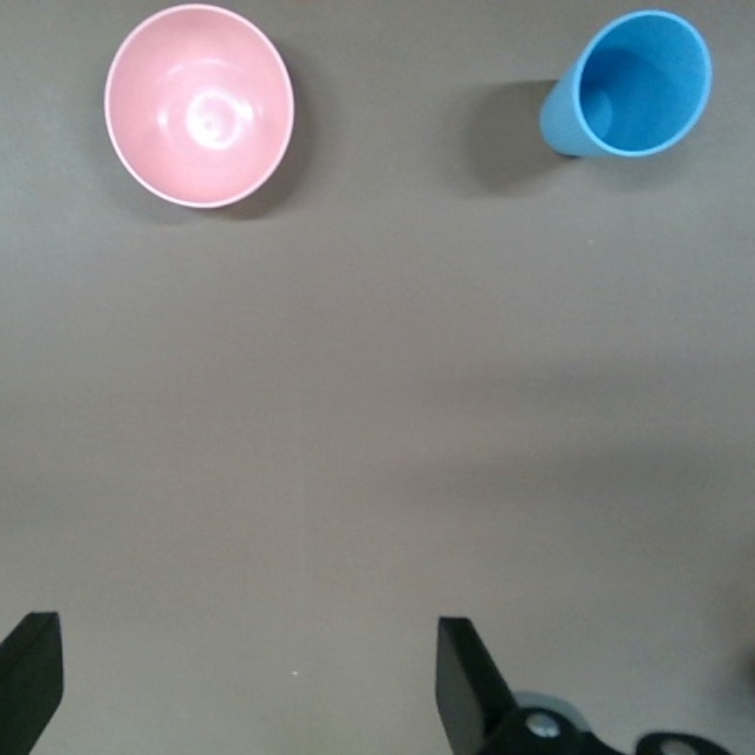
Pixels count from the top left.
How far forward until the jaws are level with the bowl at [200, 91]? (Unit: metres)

The bowl at [200, 91]: 0.359m.

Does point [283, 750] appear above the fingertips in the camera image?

No.

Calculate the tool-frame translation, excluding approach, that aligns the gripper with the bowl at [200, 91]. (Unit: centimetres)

Go 6.1cm to the left and 25.7cm up.

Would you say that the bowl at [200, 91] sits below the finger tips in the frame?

No.

